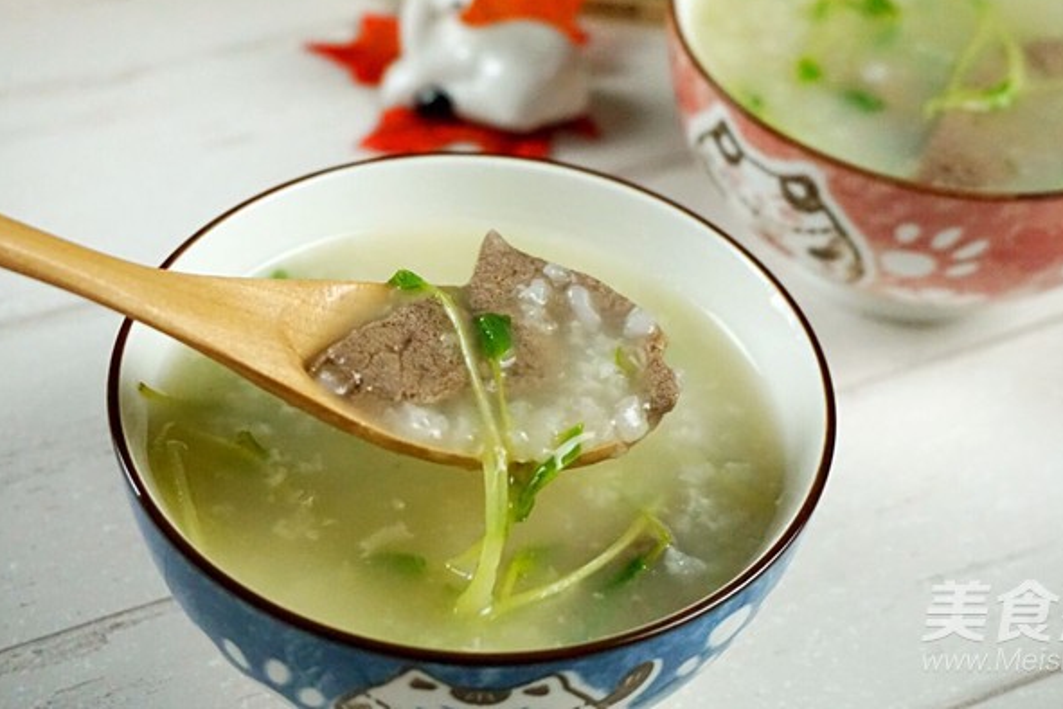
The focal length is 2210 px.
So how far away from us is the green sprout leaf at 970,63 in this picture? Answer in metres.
The camera sees the green sprout leaf at 970,63 at a depth of 0.467 m.
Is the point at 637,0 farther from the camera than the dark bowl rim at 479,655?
Yes.
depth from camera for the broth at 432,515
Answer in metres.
The distance from the camera to the broth at 432,515 is 0.370 m.
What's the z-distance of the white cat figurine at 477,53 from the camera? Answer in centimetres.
Relative to the camera, the white cat figurine at 477,53 sits at a depth of 49.4 cm.
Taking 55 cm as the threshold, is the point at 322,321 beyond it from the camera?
No.
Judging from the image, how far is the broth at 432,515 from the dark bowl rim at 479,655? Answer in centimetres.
Taking depth into account, the broth at 432,515 and the dark bowl rim at 479,655 are 4.9 cm apart.
